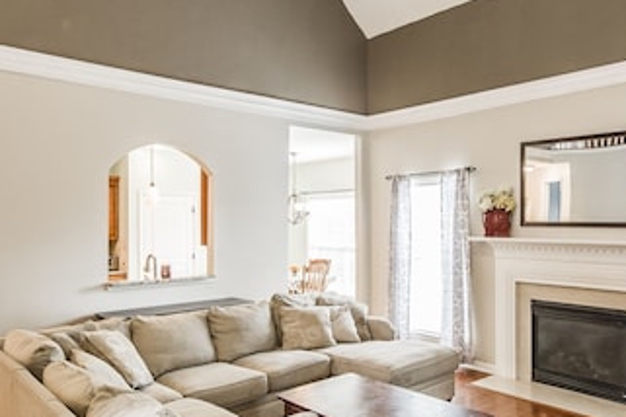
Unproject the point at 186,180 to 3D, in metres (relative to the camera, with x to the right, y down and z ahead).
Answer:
(-1.62, -0.36, 7.07)

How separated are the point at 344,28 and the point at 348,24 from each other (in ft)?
0.35

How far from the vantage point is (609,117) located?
4.66 m

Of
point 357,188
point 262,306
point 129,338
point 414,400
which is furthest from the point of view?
point 357,188

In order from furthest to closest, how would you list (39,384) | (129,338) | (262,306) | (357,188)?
1. (357,188)
2. (262,306)
3. (129,338)
4. (39,384)

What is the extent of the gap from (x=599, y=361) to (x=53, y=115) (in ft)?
16.7

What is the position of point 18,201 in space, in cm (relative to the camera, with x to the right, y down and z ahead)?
(-223, -5, 423)

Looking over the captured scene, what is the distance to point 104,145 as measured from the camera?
15.4 ft

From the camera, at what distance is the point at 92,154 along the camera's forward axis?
15.2 ft

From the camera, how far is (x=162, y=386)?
3538 mm

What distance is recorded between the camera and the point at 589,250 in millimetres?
4668

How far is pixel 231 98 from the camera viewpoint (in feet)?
18.1

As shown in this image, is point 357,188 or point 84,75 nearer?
point 84,75

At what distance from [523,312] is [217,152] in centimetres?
344

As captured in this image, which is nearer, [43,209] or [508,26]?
[43,209]

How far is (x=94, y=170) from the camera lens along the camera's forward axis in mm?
4622

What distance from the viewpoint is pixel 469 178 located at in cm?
576

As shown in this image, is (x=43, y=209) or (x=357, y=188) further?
(x=357, y=188)

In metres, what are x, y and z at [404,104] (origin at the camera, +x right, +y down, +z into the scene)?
(1.12, -1.25, 6.42)

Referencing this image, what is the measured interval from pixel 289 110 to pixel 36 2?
2583 mm

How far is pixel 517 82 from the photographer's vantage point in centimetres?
532

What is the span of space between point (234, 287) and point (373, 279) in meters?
2.03

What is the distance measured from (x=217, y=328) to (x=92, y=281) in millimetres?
1157
